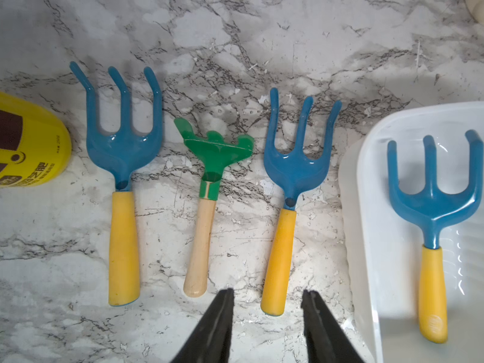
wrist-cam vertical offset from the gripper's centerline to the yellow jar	Up by 4 cm.
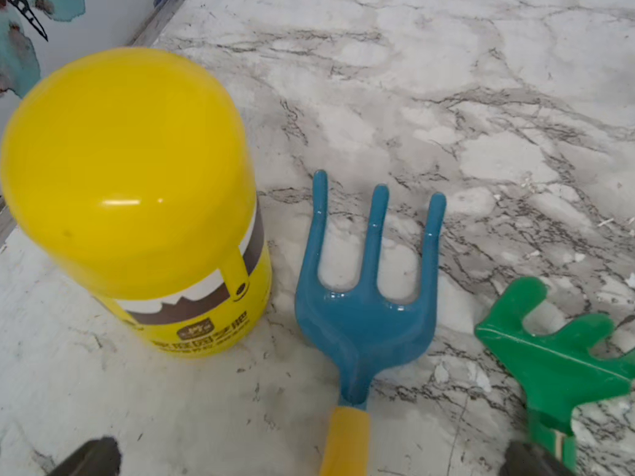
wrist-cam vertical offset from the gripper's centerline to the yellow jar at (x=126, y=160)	Up by 5 cm.
